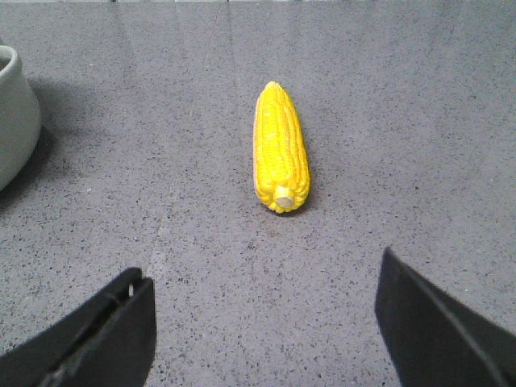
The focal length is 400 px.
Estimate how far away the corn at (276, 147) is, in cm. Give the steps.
Real size ≈ 4.7 cm
Edge pixels: (253, 147), (304, 147)
Apparent size = 304 - 253 = 51 px
Depth = focal length × real size / apparent size = 400 × 4.7 / 51 = 36.9 cm
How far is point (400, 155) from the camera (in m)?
0.413
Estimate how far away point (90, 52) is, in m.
0.574
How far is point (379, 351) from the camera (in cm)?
28.0
